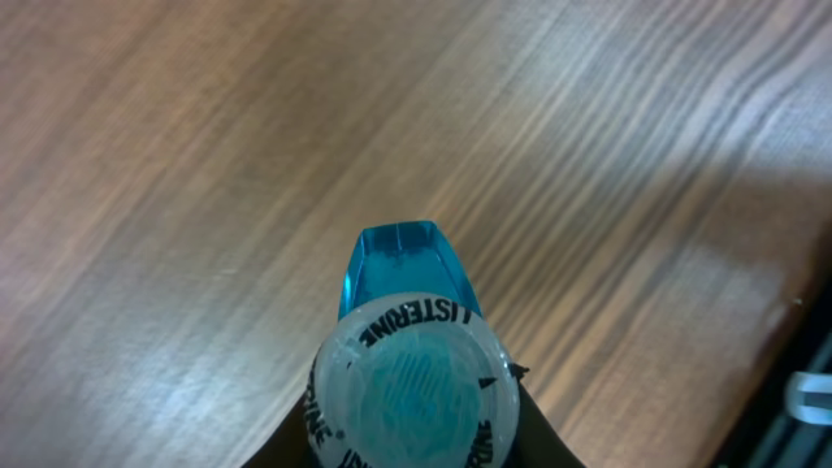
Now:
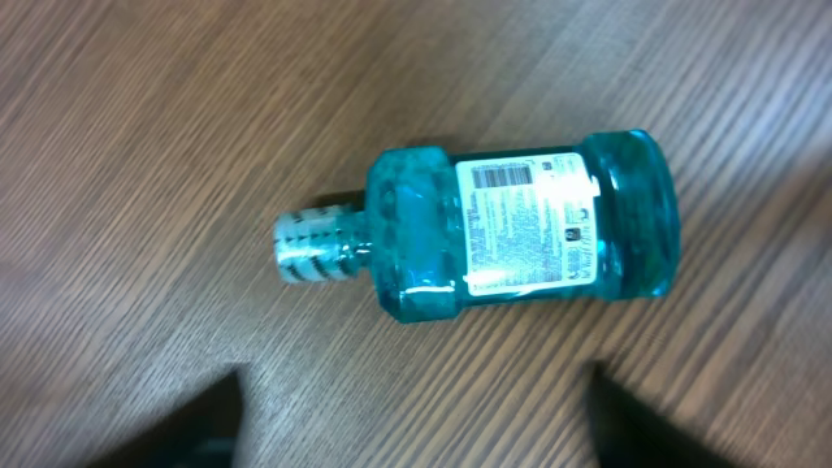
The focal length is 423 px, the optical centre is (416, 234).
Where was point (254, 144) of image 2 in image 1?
[158, 153]
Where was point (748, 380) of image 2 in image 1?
[606, 373]
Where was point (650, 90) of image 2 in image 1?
[519, 110]
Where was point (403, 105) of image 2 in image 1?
[294, 121]
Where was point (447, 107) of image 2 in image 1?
[334, 122]
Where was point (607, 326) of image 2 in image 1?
hidden
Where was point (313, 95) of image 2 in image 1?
[214, 110]
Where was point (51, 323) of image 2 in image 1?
out of view
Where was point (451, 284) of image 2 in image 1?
moved
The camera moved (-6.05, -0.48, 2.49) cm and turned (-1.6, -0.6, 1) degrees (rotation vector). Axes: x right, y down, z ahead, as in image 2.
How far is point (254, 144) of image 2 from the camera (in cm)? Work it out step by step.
Same point in image 1: (158, 153)
Lens distortion: small
Without the rotation = (158, 153) rotated by (1.6, 0.6, -1) degrees = (161, 146)
Disparity in x = 161 - 254 = -93 px
Pixels from centre = 161 - 416 = -255 px
Depth = (focal length × move right - pixels from centre × move ahead) / disparity = (423 × (-6.05) - (-255) × 2.49) / (-93) = (-2559.15 - (-634.95)) / (-93) = -1924.2 / (-93) = 20.7 cm
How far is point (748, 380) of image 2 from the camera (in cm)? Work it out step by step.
Same point in image 1: (606, 373)
Lens distortion: small
Without the rotation = (606, 373) rotated by (1.6, 0.6, -1) degrees = (612, 357)
Disparity in x = 612 - 748 = -136 px
Pixels from centre = 612 - 416 = 196 px
Depth = (focal length × move right - pixels from centre × move ahead) / disparity = (423 × (-6.05) - 196 × 2.49) / (-136) = (-2559.15 - 488.04) / (-136) = -3047.19 / (-136) = 22.4 cm
